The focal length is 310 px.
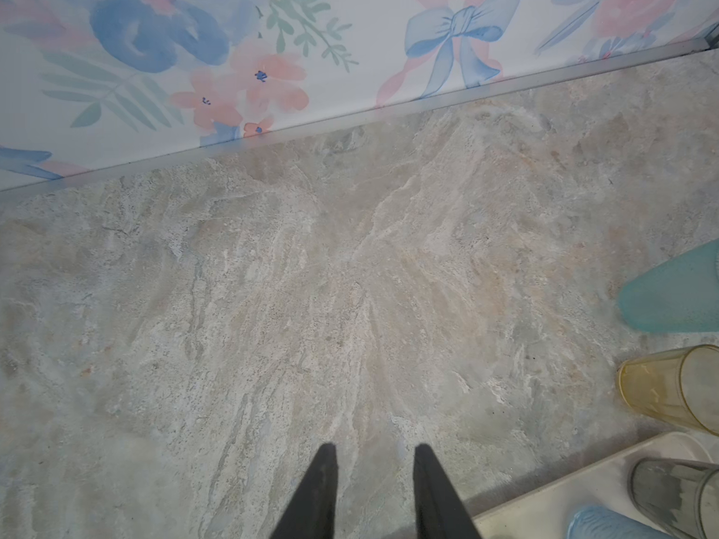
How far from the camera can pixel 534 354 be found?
33.9 centimetres

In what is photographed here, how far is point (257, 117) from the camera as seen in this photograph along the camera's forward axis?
1.327ft

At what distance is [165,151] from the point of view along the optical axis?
1.331 feet

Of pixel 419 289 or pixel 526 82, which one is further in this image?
pixel 526 82

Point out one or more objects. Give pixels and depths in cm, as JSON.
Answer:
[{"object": "table", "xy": [277, 285], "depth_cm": 35.4}]

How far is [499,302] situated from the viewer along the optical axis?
355 millimetres

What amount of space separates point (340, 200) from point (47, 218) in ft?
1.053

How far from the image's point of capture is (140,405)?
317 millimetres

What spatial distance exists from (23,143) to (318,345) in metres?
0.366

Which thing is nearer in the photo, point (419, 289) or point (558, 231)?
point (419, 289)

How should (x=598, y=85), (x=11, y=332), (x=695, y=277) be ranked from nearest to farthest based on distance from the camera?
(x=695, y=277), (x=11, y=332), (x=598, y=85)

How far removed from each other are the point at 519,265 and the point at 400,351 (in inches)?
6.94

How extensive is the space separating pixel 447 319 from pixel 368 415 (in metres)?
0.128

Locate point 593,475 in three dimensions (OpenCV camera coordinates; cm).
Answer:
(24.1, 19.9, 30.2)

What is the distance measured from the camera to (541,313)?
0.353 metres

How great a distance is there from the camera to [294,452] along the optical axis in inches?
12.06

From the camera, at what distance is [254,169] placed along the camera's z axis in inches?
15.50

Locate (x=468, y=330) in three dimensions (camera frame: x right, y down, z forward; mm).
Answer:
(123, 65, 345)
